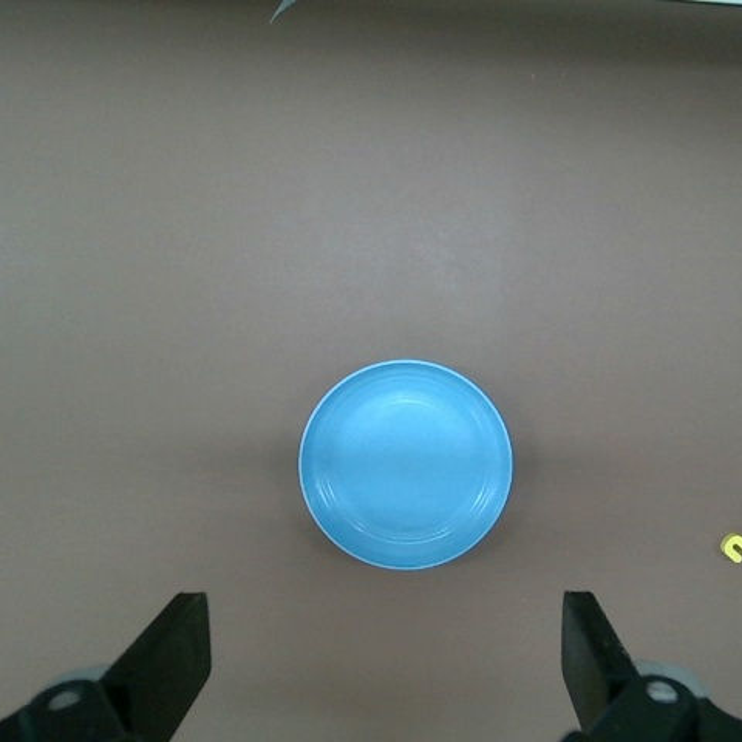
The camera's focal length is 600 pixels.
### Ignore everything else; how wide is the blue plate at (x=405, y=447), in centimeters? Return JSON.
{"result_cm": 19.7}

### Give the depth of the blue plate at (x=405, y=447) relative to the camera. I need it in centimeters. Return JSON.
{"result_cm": 57.2}

